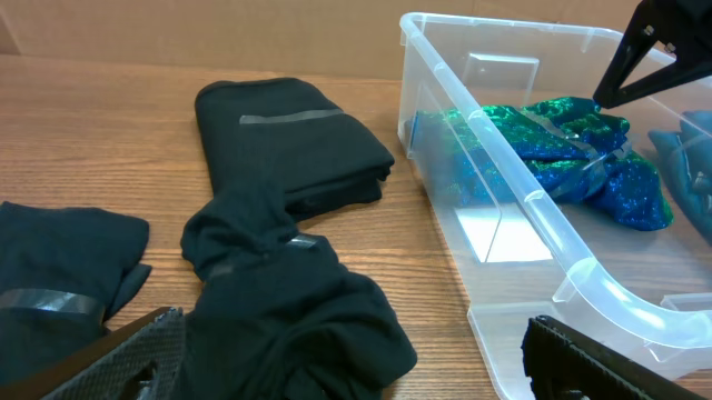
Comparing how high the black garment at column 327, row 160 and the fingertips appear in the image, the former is higher.
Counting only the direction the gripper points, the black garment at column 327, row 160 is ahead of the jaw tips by 9.2 in.
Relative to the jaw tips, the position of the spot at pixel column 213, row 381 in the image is lower.
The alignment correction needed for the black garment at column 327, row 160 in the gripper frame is 1.0 in left and 1.4 in down.
